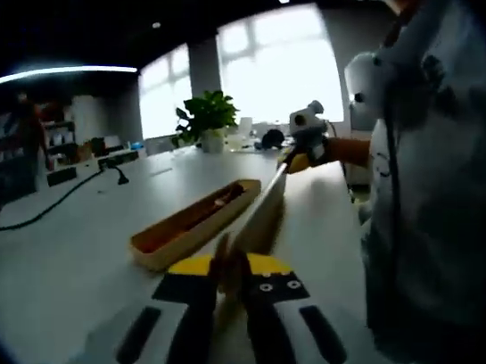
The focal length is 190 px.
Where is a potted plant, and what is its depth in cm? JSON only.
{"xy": [212, 111], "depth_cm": 104.6}
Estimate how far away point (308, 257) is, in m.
0.15
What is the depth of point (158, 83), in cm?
339.4
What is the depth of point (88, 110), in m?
3.56
